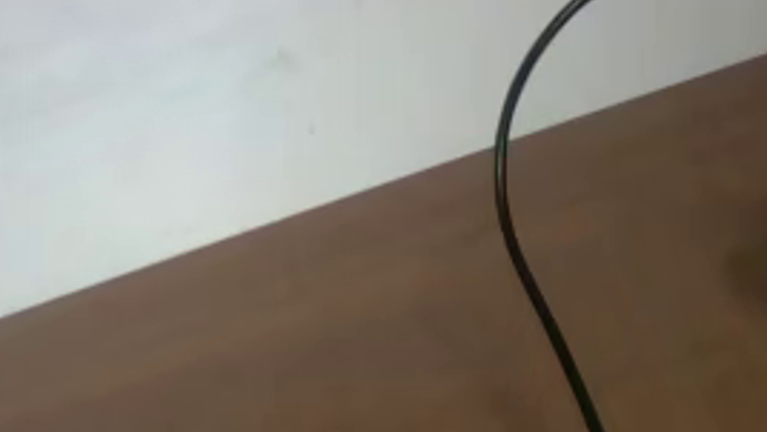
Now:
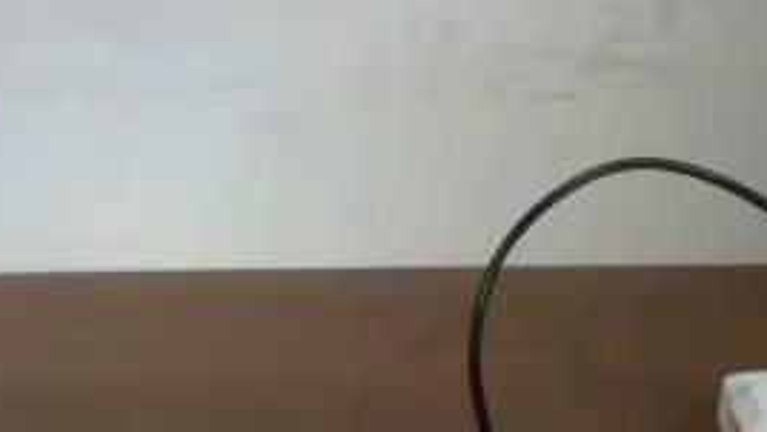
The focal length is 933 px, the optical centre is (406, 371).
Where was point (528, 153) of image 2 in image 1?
[525, 7]
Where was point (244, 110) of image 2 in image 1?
[235, 61]
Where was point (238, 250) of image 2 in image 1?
[277, 199]
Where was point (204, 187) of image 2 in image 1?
[224, 150]
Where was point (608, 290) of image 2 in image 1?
[648, 120]
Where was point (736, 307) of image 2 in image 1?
out of view
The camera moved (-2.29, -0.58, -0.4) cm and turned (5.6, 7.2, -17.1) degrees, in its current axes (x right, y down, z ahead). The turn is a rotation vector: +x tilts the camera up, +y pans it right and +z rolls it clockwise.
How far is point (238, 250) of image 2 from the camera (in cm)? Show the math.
In image 1: (277, 199)
Lens distortion: small
With the camera's turn undone = (277, 199) rotated by (-5.6, -7.2, 17.1) degrees = (203, 240)
Parallax in x = 203 - 238 = -35 px
Pixels from centre = 203 - 406 = -203 px
Depth = (focal length * move right - pixels from centre * move ahead) / parallax = (933 * (-2.29) - (-203) * (-0.4)) / (-35) = (-2136.57 - 81.2) / (-35) = -2217.77 / (-35) = 63.4 cm
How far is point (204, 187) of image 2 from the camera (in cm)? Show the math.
In image 1: (224, 150)
Lens distortion: small
With the camera's turn undone = (224, 150) rotated by (-5.6, -7.2, 17.1) degrees = (167, 177)
Parallax in x = 167 - 204 = -37 px
Pixels from centre = 167 - 406 = -239 px
Depth = (focal length * move right - pixels from centre * move ahead) / parallax = (933 * (-2.29) - (-239) * (-0.4)) / (-37) = (-2136.57 - 95.6) / (-37) = -2232.17 / (-37) = 60.3 cm
